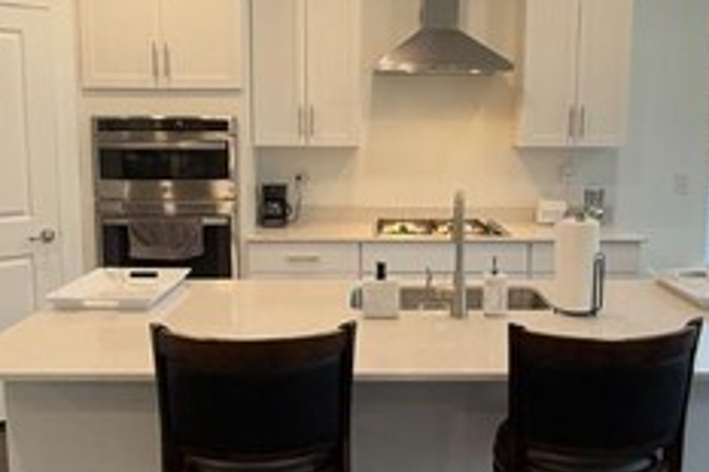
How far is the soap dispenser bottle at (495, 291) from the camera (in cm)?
257.6
